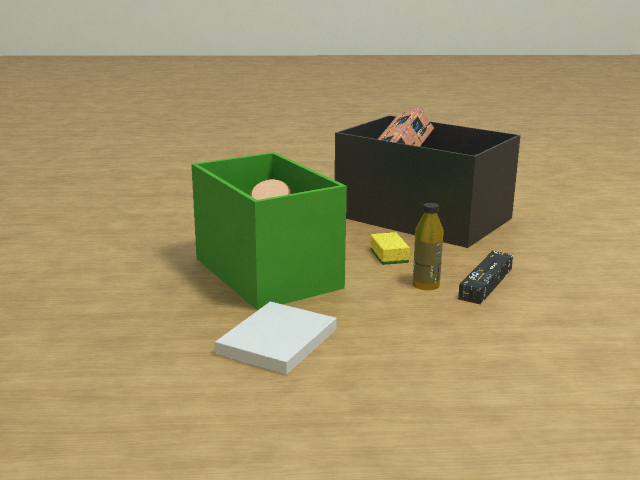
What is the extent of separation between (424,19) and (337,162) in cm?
315.7

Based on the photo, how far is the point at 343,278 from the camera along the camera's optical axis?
157.5 centimetres

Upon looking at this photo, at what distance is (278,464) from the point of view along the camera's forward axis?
1.050 m

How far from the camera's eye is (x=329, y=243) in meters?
1.528

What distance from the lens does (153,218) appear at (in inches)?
77.83

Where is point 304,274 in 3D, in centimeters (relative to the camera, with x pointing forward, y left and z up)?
(152.0, 3.0, -6.8)

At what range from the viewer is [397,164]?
1847 millimetres

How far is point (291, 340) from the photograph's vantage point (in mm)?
1325

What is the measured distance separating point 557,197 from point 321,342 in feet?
3.545

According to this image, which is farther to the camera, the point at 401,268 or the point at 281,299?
the point at 401,268

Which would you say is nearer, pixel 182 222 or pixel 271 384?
pixel 271 384

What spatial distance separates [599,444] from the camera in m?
1.098

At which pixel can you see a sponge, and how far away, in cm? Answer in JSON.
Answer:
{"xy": [389, 248], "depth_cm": 169.3}

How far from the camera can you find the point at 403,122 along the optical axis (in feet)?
6.400

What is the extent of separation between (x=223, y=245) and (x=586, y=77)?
313.9cm

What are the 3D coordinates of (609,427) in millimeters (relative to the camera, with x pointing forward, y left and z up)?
(1137, -426, -276)

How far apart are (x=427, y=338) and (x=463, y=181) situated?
1.638ft

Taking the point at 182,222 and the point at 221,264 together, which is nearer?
the point at 221,264
